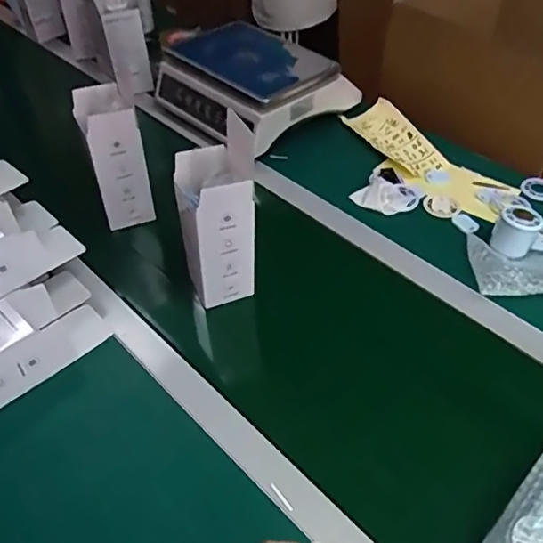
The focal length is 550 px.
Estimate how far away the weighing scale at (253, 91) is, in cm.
102.9
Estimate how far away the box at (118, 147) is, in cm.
80.9
